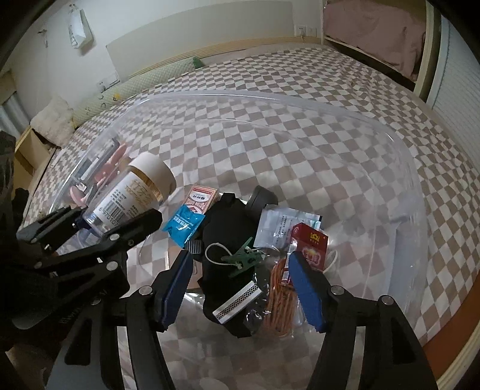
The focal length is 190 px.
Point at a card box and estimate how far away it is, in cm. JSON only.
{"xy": [201, 196], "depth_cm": 35.0}
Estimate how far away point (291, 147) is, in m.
0.399
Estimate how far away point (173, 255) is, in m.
0.282
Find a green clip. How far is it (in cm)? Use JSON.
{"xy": [244, 259], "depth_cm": 24.2}
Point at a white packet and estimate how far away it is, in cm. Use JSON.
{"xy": [282, 225], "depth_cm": 26.4}
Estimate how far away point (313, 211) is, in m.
0.311
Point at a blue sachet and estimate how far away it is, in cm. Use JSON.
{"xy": [183, 223], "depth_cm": 31.0}
